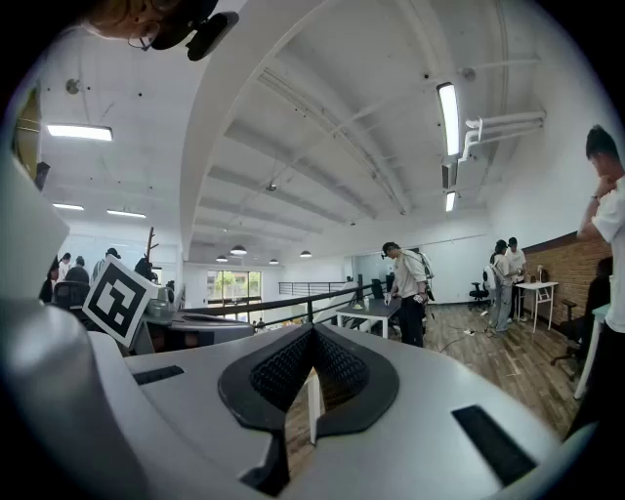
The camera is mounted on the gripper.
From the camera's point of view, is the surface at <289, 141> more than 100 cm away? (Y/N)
Y
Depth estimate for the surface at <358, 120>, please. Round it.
That's 171 cm.
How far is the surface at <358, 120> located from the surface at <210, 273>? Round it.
My estimate is 703 cm.
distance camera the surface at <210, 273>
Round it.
556 cm.
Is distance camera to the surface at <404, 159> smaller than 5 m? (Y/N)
Y
